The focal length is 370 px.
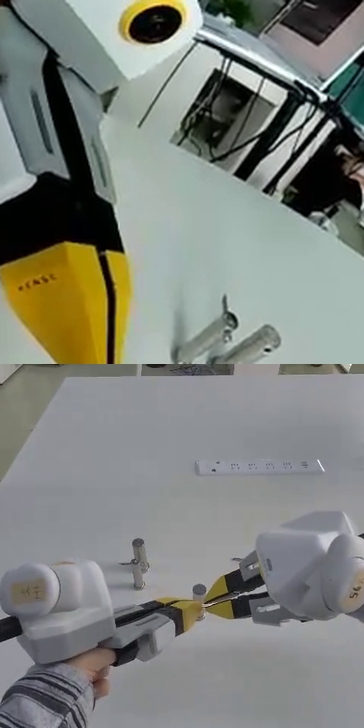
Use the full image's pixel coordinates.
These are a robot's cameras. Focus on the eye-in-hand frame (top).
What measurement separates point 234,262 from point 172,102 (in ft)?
5.993

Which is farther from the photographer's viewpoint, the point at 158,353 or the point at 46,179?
the point at 158,353

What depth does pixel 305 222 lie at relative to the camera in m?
0.606

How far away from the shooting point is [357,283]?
1.877 feet

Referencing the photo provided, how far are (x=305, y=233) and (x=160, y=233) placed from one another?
311 mm

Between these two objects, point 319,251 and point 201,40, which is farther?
point 319,251

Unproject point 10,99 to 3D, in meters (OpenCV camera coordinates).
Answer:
(-0.047, -0.025, 0.096)

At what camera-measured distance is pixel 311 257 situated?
52.1 centimetres

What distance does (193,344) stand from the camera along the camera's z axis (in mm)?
245

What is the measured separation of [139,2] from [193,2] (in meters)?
0.026

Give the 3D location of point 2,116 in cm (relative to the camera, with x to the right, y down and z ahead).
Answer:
(-4.8, -2.0, 9.3)

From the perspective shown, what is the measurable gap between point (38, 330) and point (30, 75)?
0.084m

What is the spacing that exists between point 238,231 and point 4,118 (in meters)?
0.384

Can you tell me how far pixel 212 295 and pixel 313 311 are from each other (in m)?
0.170

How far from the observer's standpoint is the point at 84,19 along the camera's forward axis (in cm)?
12.5

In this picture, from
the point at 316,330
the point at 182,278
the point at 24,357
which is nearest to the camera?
the point at 24,357

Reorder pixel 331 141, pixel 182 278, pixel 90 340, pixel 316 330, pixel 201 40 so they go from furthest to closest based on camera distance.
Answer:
pixel 331 141
pixel 201 40
pixel 316 330
pixel 182 278
pixel 90 340

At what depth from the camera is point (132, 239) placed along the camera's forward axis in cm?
32.9

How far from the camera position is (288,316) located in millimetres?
382

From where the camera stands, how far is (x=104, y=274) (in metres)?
0.125

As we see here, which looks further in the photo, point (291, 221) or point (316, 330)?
point (291, 221)

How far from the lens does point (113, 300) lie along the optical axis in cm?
12.2

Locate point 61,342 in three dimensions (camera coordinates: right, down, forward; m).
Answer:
(-0.033, 0.046, 0.094)
